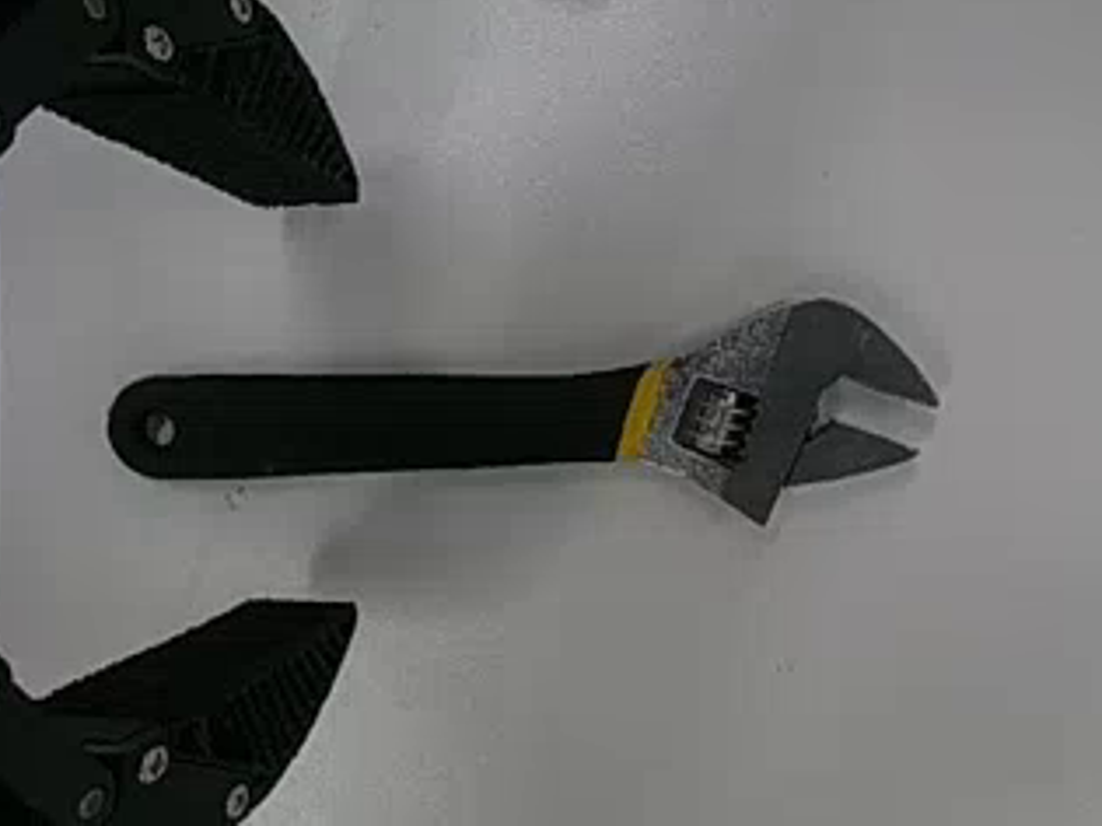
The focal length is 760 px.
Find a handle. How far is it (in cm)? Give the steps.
Pixel: (201, 428)
Edges: (380, 376), (382, 471)
Size in the image = sqrt((382 - 380)^2 + (471 - 376)^2) = 95 px
Real size: about 2.2 cm
Distance = focal length * real size / size in the image = 760 * 2.2 / 95 = 17.6 cm
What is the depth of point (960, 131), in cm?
16.8
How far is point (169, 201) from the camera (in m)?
0.19
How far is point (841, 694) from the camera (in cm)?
17.6
